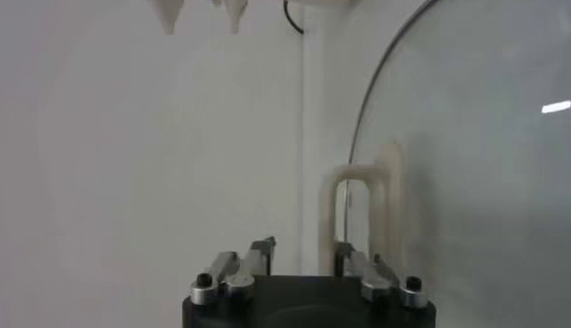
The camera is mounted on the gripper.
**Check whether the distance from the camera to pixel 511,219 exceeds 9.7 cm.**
Yes

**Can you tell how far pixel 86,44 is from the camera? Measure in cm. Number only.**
56.5

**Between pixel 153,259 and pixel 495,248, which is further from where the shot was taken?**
pixel 153,259

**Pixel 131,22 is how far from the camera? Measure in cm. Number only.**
57.7

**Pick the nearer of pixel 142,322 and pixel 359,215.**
pixel 359,215

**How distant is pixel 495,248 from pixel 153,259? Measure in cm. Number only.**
53.3

